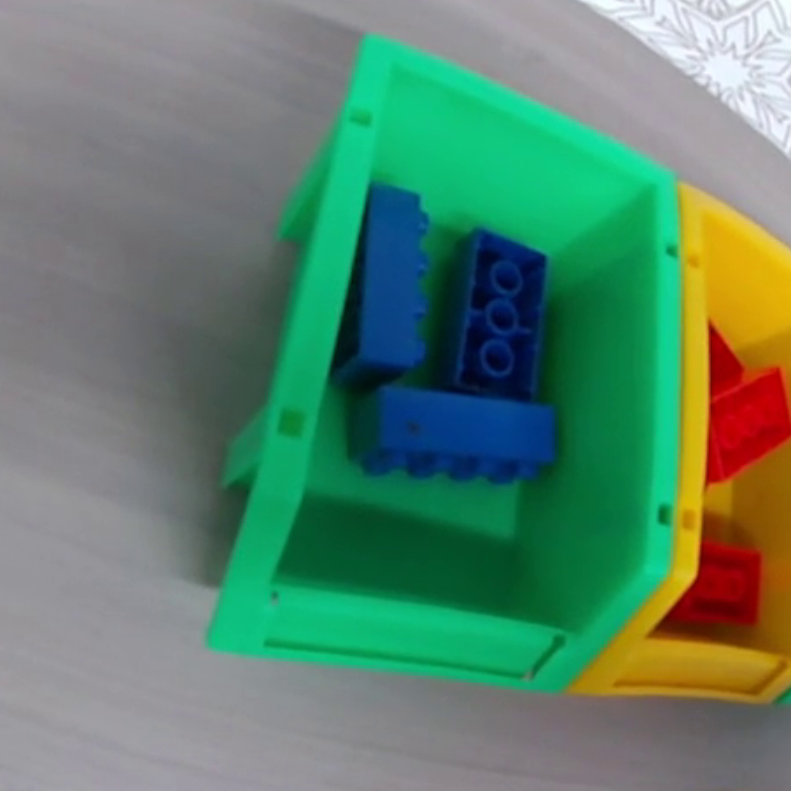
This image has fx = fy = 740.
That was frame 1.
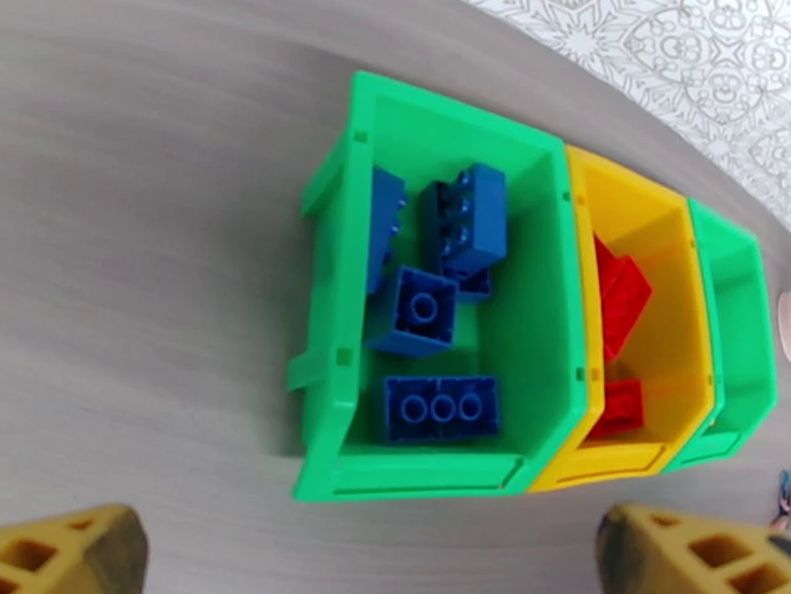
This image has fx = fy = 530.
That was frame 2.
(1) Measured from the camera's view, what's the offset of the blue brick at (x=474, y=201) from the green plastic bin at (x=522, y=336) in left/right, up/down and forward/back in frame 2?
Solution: Left 27mm, up 67mm, back 7mm.
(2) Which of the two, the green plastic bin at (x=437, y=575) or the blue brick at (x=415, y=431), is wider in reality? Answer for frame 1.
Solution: The green plastic bin.
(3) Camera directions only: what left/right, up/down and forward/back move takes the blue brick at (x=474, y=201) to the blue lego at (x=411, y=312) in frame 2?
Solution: Left 32mm, down 53mm, back 13mm.
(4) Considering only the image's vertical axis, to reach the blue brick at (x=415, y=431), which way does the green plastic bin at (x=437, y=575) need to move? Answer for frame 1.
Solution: Up.
